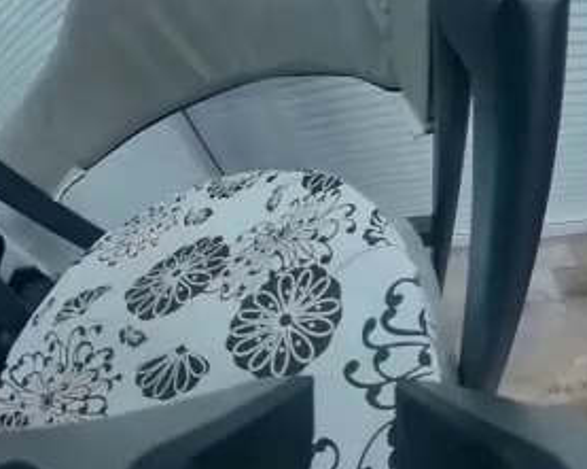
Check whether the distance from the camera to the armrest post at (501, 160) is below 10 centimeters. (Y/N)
Y
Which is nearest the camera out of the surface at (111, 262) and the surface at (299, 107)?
the surface at (111, 262)
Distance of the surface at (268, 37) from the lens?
31.9 centimeters
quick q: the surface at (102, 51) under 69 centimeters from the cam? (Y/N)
Y
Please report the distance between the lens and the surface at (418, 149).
53.8 centimeters
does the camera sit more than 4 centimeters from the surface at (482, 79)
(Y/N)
Y
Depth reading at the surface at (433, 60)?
15.8 centimeters
